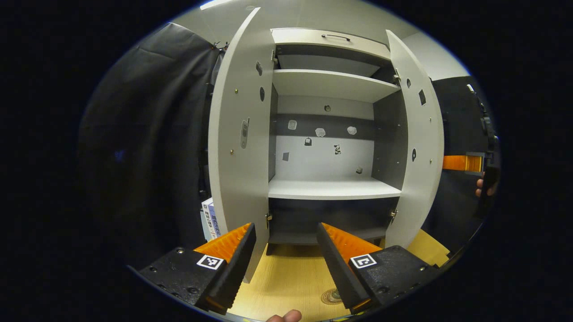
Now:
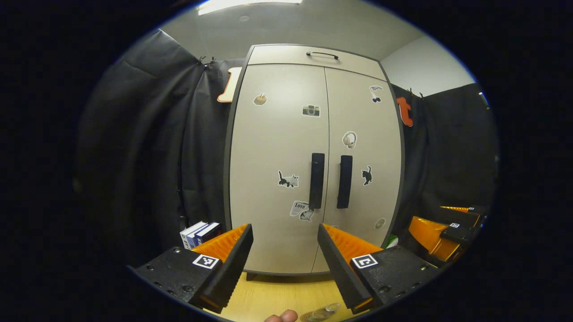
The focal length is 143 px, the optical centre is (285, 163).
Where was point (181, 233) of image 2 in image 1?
[203, 204]
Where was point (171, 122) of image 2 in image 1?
[192, 99]
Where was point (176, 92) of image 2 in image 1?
[195, 73]
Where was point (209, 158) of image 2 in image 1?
hidden
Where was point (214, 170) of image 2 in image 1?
hidden
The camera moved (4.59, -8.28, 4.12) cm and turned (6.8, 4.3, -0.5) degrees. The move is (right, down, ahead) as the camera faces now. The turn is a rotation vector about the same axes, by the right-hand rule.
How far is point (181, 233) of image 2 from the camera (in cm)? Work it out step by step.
Match in image 1: (203, 204)
Lens distortion: too large to triangulate
Depth ≈ 36.7 cm
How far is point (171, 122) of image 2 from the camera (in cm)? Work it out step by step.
Match in image 1: (192, 99)
Lens distortion: too large to triangulate
Depth ≈ 52.5 cm
